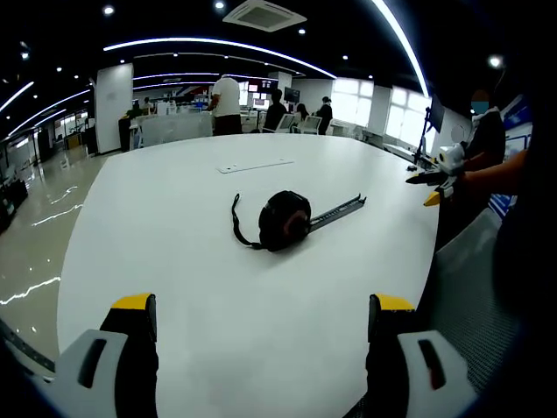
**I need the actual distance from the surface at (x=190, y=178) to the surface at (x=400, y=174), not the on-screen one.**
106.1 centimetres

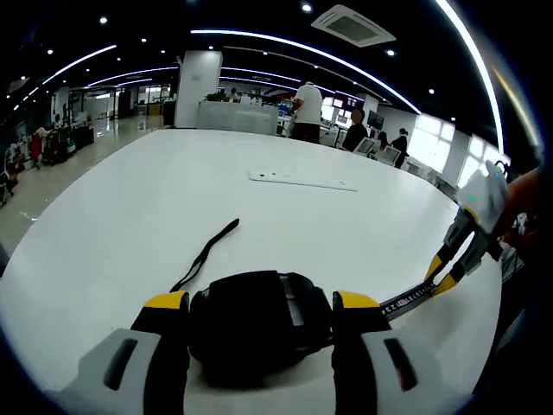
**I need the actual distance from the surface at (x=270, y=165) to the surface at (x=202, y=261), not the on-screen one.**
36.3 centimetres

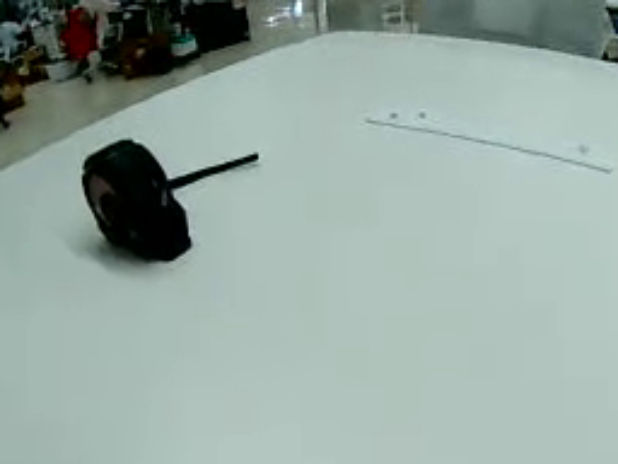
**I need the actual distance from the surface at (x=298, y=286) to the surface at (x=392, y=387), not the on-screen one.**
11.1 centimetres

